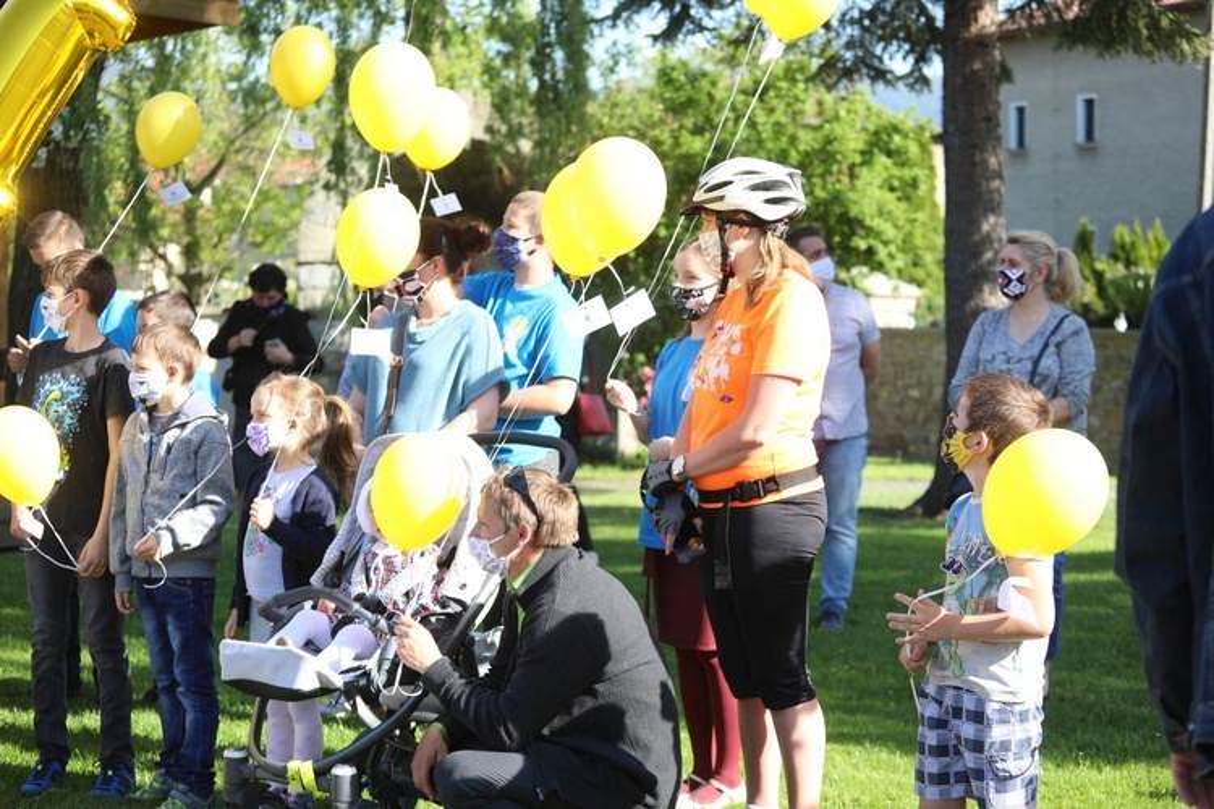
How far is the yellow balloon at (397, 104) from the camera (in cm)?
530.1
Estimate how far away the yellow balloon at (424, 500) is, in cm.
423.4
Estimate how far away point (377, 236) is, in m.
4.969
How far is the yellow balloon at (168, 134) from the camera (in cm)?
628.9
